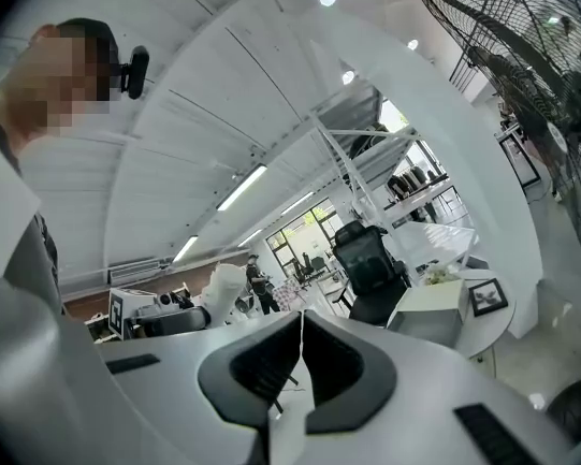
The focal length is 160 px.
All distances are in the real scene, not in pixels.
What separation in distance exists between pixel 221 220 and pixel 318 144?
300.1 centimetres

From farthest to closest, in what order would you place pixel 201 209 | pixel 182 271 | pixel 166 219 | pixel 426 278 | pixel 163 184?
1. pixel 182 271
2. pixel 201 209
3. pixel 166 219
4. pixel 163 184
5. pixel 426 278

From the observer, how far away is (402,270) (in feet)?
3.243

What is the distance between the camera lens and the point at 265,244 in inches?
194.97

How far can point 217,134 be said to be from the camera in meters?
1.872

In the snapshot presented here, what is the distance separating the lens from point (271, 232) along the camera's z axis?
4.872 metres

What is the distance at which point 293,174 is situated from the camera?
154.02 inches

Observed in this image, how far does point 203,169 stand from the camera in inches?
91.29

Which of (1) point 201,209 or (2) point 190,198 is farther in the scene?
(1) point 201,209

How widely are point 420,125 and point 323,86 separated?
1939 mm

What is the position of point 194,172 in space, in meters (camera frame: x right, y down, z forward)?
(-1.497, -0.925, 2.279)

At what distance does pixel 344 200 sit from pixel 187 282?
17.237 feet

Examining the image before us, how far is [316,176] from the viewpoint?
4.204m

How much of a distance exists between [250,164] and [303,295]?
3144mm

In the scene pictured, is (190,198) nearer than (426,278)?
No

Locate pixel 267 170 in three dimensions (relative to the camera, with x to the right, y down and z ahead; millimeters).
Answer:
(-482, -1296, 3261)

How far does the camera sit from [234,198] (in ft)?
9.306

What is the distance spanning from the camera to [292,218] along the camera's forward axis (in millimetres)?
4666

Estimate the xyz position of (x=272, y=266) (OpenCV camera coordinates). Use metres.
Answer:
(-0.561, 1.042, 4.866)

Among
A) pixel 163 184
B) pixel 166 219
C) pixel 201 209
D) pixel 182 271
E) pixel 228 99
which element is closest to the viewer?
pixel 228 99

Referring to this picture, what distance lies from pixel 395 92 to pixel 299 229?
160.43 inches

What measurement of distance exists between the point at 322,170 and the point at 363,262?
131.45 inches

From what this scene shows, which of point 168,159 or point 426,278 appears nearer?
point 426,278
